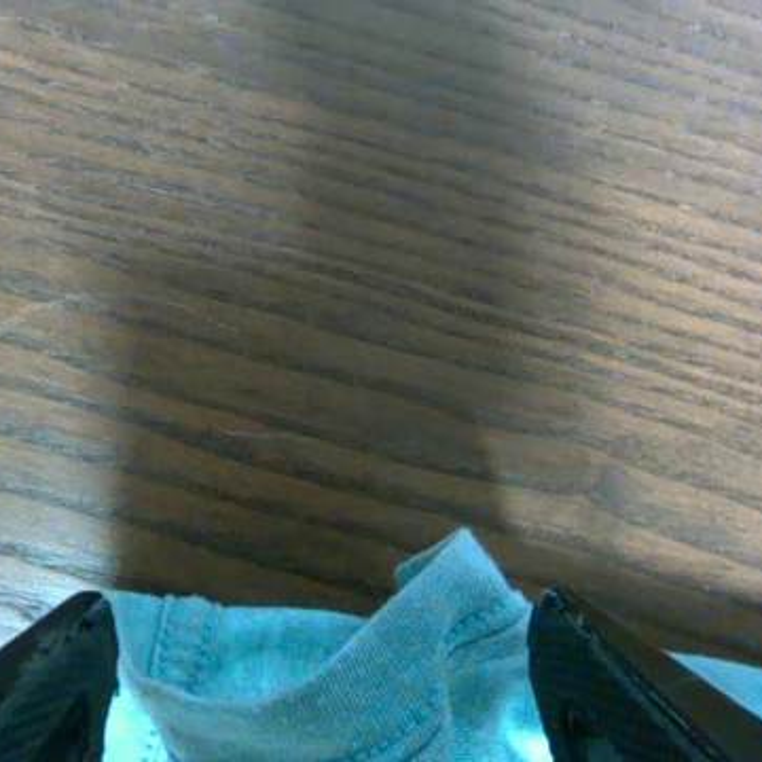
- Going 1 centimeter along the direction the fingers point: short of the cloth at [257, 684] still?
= Yep
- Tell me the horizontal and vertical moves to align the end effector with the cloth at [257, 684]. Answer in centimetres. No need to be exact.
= 1 to the left and 4 down
